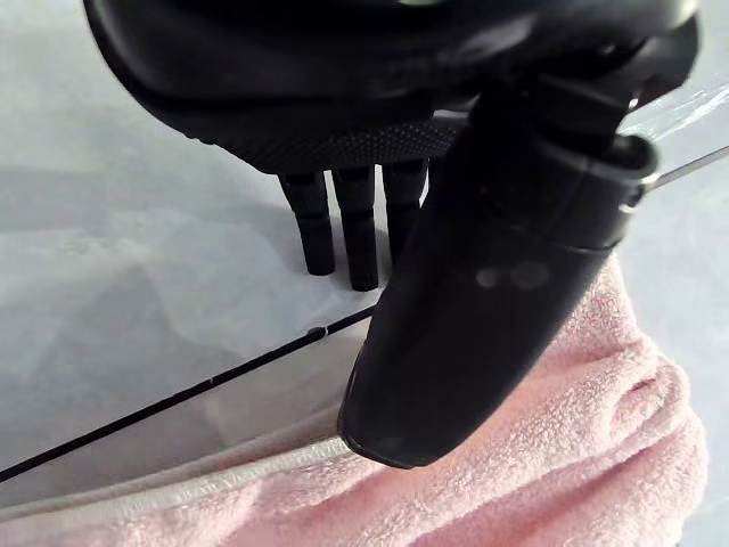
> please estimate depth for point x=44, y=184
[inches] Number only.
6.8
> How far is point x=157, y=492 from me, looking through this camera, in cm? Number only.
10.4
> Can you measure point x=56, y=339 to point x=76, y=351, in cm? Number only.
1.1
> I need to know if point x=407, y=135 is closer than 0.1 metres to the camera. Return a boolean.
True
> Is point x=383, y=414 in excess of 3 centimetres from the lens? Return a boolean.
True
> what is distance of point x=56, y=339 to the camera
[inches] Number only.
6.1
